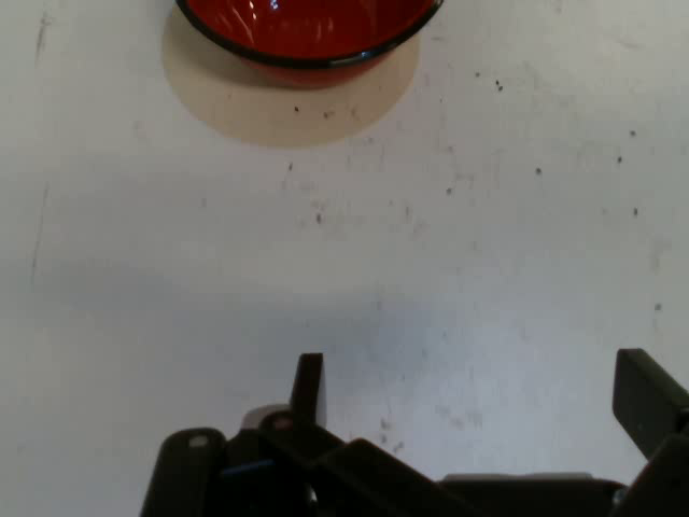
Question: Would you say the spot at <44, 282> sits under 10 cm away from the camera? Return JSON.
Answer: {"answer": false}

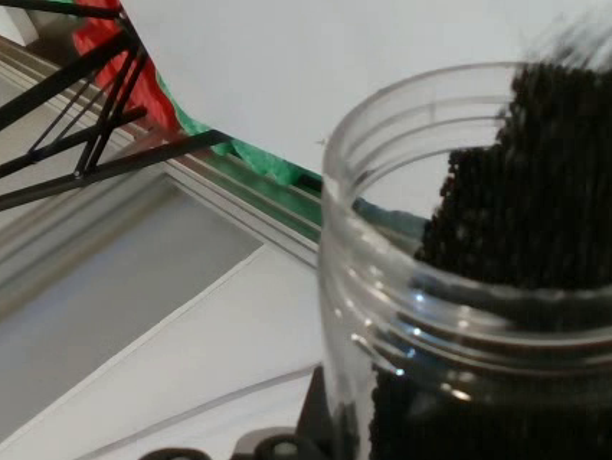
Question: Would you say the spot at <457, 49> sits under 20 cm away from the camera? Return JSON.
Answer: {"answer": false}

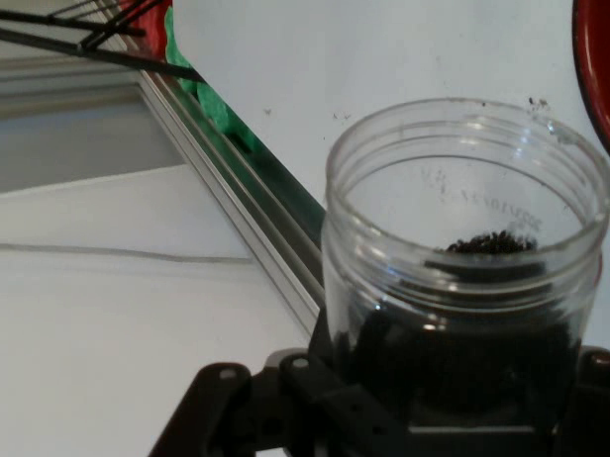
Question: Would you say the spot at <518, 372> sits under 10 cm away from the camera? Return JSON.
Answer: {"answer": false}

